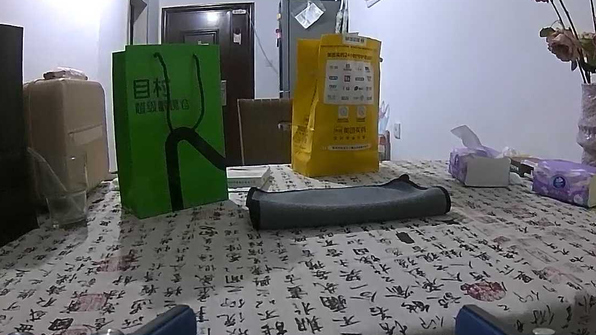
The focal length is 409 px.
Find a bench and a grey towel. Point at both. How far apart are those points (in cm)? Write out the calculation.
Bench: at (355, 282), depth ≈ 39.1 cm
Grey towel: at (349, 201), depth ≈ 59.8 cm
Difference in the image plane ≈ 8.3 cm
Depth difference = 59.8 − 39.1 = 20.7 cm
Total distance = √(difference in the image plane² + depth difference²) = √(8.3² + 20.7²) = 22.3 cm
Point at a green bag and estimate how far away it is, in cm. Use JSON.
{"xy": [170, 127], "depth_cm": 59.8}
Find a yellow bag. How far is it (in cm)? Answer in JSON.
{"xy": [335, 106], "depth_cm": 83.9}
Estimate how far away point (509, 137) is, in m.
1.310
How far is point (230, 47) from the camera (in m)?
4.651
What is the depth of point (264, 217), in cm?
53.0
